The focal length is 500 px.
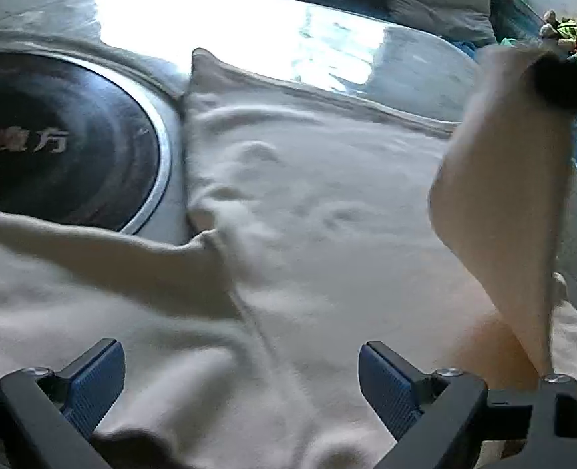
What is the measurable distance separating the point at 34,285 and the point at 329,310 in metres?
0.140

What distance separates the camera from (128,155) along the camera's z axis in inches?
11.20

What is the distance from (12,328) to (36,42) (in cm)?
26.5

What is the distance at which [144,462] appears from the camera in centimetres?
16.3

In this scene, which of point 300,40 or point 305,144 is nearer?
point 305,144

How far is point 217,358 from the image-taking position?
0.664ft

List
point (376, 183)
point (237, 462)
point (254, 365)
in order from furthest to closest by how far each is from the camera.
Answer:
point (376, 183) > point (254, 365) > point (237, 462)

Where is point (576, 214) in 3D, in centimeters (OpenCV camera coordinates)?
(29.7, -2.0, 45.3)

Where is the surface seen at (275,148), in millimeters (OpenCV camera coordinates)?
(-9, -57, 330)

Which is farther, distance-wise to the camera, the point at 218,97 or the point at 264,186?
the point at 218,97

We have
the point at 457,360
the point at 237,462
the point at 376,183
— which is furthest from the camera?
the point at 376,183

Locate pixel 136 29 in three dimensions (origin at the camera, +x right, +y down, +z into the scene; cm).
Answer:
(-13.2, -18.2, 40.2)

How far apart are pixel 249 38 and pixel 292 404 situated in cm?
36.7

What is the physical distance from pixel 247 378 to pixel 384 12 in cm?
204.3

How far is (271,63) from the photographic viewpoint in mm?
431

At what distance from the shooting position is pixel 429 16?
1.964 metres

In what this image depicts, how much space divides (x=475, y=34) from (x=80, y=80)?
212.2cm

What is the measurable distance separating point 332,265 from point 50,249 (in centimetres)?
14.6

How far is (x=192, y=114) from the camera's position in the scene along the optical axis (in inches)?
12.82

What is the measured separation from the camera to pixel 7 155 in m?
0.250

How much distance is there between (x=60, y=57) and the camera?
33.6cm

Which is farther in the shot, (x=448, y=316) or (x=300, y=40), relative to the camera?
(x=300, y=40)

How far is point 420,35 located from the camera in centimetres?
68.0
